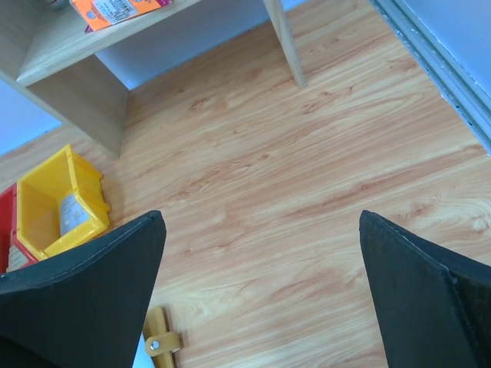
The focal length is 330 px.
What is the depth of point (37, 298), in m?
0.067
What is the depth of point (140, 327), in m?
0.120
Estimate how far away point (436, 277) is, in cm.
8.3
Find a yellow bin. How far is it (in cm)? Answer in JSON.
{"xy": [62, 207], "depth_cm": 62.1}
